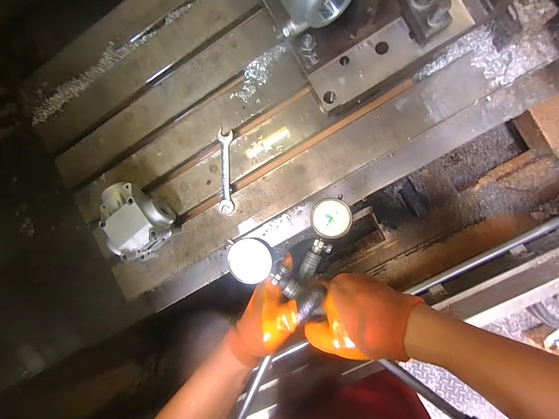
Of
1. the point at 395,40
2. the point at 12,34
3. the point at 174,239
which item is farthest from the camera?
the point at 12,34

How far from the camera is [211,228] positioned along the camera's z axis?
0.555 metres

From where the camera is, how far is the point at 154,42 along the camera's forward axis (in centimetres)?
56.0

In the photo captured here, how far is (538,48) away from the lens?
45.7 cm

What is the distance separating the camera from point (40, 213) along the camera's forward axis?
691 mm

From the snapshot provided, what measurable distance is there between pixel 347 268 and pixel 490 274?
0.500 meters

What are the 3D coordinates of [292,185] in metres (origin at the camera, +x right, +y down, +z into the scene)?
(0.027, -0.050, 0.529)

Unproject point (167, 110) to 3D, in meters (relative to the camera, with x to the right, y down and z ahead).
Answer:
(-0.250, -0.220, 0.558)

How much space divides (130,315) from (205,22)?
73.5cm

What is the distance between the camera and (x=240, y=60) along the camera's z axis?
532 millimetres

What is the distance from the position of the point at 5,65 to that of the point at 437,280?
1997 millimetres

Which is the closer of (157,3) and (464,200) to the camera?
(157,3)

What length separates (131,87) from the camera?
1.850ft

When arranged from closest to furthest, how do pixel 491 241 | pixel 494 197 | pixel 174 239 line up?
pixel 174 239, pixel 491 241, pixel 494 197

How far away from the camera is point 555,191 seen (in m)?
0.835

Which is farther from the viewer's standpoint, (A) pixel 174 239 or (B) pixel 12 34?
(B) pixel 12 34

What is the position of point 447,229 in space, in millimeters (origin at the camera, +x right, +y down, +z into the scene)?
(638, 78, 952)

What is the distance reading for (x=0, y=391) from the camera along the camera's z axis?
3.198ft

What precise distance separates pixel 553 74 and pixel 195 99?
76.3cm

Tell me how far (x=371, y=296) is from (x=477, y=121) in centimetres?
51.0

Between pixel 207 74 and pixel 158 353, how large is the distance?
1225 millimetres

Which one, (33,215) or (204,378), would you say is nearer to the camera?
(204,378)

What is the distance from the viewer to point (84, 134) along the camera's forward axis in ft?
1.940
